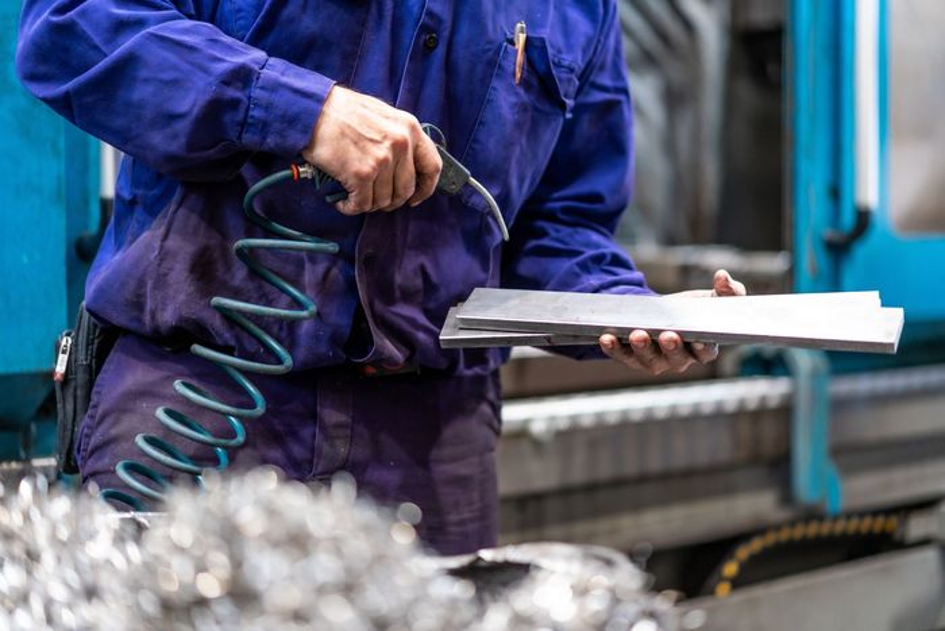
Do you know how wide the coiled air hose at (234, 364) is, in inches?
3.2 in
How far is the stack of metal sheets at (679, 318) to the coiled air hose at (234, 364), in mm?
376 mm
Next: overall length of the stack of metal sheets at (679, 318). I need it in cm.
38.0 cm
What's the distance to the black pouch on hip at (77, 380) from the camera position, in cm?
174.1 cm
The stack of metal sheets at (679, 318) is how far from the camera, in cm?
163.8 cm
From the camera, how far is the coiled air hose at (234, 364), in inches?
64.1 in
